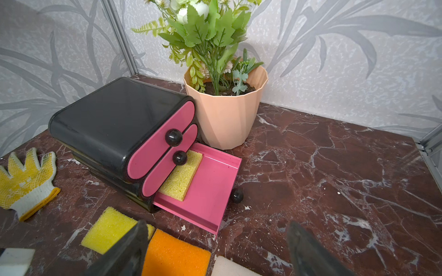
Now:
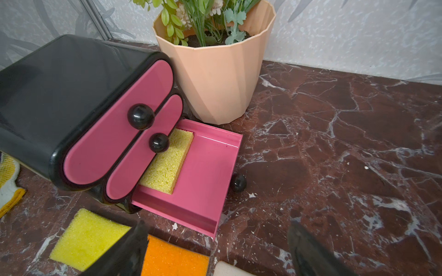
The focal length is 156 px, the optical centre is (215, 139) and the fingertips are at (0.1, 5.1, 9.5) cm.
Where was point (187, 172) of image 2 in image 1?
[196, 184]
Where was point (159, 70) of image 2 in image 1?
[187, 107]
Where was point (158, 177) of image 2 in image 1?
[173, 186]
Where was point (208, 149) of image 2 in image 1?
[214, 168]
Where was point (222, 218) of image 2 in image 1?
[222, 224]
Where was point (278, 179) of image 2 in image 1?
[269, 196]
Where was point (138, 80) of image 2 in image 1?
[174, 113]
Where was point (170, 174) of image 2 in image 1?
[183, 185]
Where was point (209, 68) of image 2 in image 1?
[220, 109]
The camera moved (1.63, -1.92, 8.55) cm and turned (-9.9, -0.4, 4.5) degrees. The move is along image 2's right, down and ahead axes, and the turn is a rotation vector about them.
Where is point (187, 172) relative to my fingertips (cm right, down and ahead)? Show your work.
Same point in image 1: (196, 184)
Lens distortion: small, but non-square pixels can throw off triangulation
Depth ≈ 29.9 cm
Right of the camera ≈ -5.5 cm
Down from the camera ≈ 5.9 cm
Offset = (right, down, depth) - fingertips = (-5.5, 5.9, 29.9) - (0.1, 5.1, 9.5) = (-5.6, 0.8, 20.4) cm
Is that point where the fingertips would close? no
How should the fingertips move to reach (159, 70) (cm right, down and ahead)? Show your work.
Same point in image 1: (187, 107)
Lens distortion: small
With the camera's turn undone = (187, 107) rotated by (9.9, 0.4, -4.5) degrees = (183, 80)
Parallax in x = 183 - 159 = 24 px
Pixels from centre = 183 - 215 = -32 px
Depth = (focal length × move right - pixels from centre × move ahead) / parallax = (156 × 1.63 - (-32) × 8.55) / 24 = (254.28 - (-273.6)) / 24 = 527.88 / 24 = 22.0 cm
Right of the camera ≈ -8.0 cm
Down from the camera ≈ -9.2 cm
Offset = (right, down, depth) - fingertips = (-8.0, -9.2, 22.0) - (0.1, 5.1, 9.5) = (-8.1, -14.3, 12.5) cm
Is that point where the fingertips would close? no
